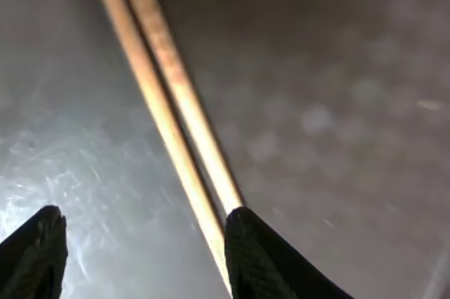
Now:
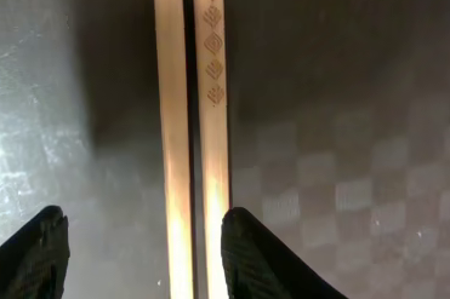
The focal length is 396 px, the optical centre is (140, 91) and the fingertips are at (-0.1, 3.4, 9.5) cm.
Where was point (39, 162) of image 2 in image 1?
[78, 161]
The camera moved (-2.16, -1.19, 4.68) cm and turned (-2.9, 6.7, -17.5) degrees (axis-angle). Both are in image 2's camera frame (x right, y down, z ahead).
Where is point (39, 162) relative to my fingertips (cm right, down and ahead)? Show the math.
In image 1: (78, 161)
Lens distortion: small
Without the rotation = (78, 161) rotated by (2.9, -6.7, 17.5) degrees = (15, 113)
Shift in y = 113 - 162 = -49 px
Pixels from centre = 113 - 91 = 22 px
Depth = (focal length × move down - pixels from centre × move ahead) / shift = (396 × (-1.19) - 22 × 4.68) / (-49) = (-471.24 - 102.96) / (-49) = -574.2 / (-49) = 11.7 cm
Right of the camera = (x - centre x) × depth / focal length = (39 - 140) × 11.7 / 396 = -3.0 cm
Down from the camera = (y - centre y) × depth / focal length = (162 - 91) × 11.7 / 396 = 2.1 cm
Offset = (right, down, depth) - fingertips = (-3.0, 2.1, 11.7) - (-0.1, 3.4, 9.5) = (-2.9, -1.3, 2.2) cm
Would the fingertips close on that exact spot? no
